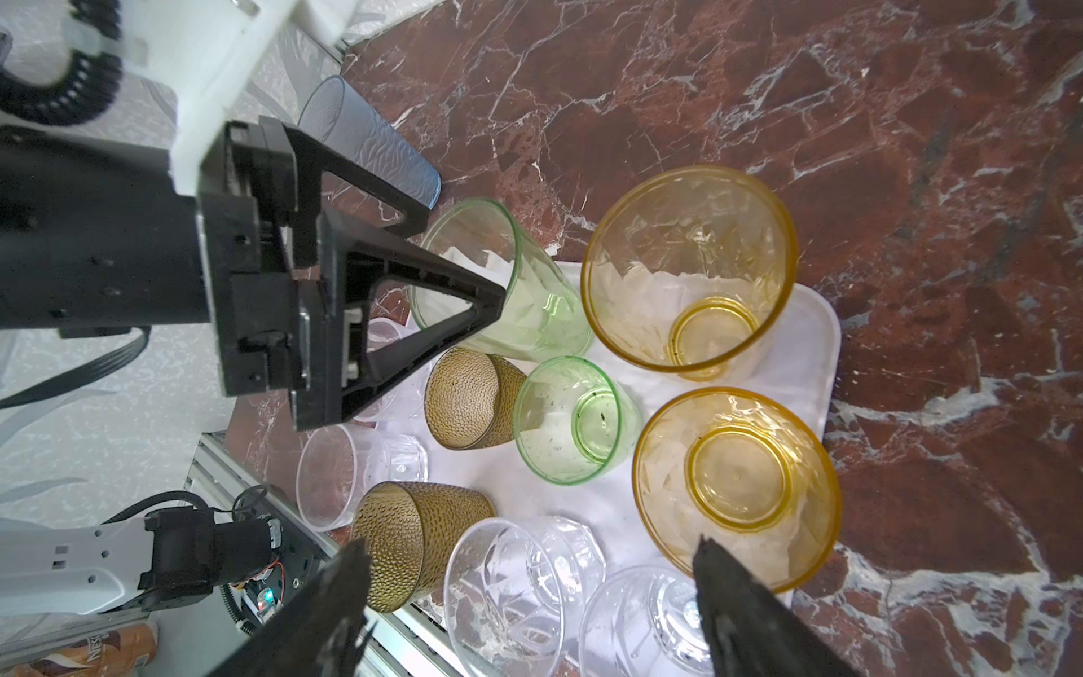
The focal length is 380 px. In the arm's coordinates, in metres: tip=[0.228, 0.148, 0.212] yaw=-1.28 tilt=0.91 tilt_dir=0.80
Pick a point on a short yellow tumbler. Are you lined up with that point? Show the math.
Short yellow tumbler: at (738, 487)
Going straight down, the gripper lands at: (652, 514)
Offset right in the image ≈ 0.033 m
Offset up in the image ≈ 0.010 m
Image right, in the arm's axes = (cos(yaw), sin(yaw)) = (cos(-1.28), sin(-1.28)) = (0.287, -0.958)
Image up, in the arm's axes = (-sin(yaw), cos(yaw)) = (0.958, 0.287)
Move = offset right × image right + offset up × image up = 0.033 × (0.287, -0.958) + 0.010 × (0.958, 0.287) = (0.019, -0.029) m
Target = tip + move = (0.228, 0.148) + (0.019, -0.029) = (0.247, 0.119) m
Length of the move = √(0.019² + (-0.029)²) = 0.035 m
Lined up (within 0.02 m)? 0.035 ≥ 0.02, so no
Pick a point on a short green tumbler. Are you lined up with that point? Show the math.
Short green tumbler: at (577, 418)
Going straight down, the gripper lands at: (652, 514)
Offset right in the image ≈ -0.076 m
Offset up in the image ≈ 0.055 m
Image right, in the arm's axes = (cos(yaw), sin(yaw)) = (cos(-1.28), sin(-1.28)) = (0.287, -0.958)
Image up, in the arm's axes = (-sin(yaw), cos(yaw)) = (0.958, 0.287)
Move = offset right × image right + offset up × image up = -0.076 × (0.287, -0.958) + 0.055 × (0.958, 0.287) = (0.031, 0.089) m
Target = tip + move = (0.228, 0.148) + (0.031, 0.089) = (0.259, 0.237) m
Length of the move = √(0.031² + 0.089²) = 0.094 m
Lined up (within 0.02 m)? 0.094 ≥ 0.02, so no
